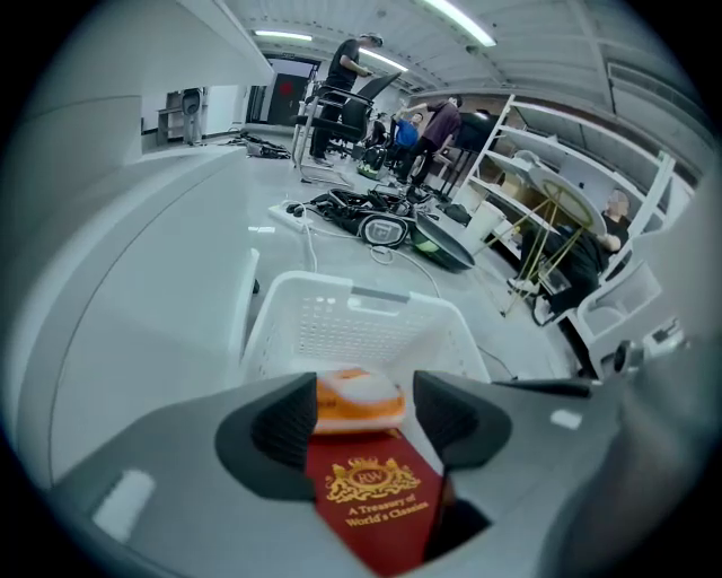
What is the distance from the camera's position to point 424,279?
66.5 centimetres

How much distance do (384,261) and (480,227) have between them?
5.440 feet

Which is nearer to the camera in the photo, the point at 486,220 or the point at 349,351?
the point at 349,351

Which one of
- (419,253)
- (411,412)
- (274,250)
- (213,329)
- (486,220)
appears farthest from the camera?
(486,220)

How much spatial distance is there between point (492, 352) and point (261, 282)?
0.770m

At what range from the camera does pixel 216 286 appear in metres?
0.173

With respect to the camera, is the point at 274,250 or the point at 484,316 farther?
the point at 484,316

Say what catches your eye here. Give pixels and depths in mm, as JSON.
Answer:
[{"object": "pack", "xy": [359, 401], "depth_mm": 209}]

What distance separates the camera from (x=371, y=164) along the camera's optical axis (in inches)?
67.11

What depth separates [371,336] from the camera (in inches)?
10.36

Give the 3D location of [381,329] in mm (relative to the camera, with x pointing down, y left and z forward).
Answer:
(61, -24, 252)

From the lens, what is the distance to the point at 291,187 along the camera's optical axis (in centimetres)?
89.6

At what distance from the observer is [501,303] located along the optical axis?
79.6 cm

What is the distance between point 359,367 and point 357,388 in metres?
0.107

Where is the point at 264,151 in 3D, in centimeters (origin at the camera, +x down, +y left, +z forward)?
(-135.7, 100.7, 126.3)

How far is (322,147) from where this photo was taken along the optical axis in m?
1.524

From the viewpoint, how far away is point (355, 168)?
2091 mm

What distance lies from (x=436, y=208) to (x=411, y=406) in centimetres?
224.6
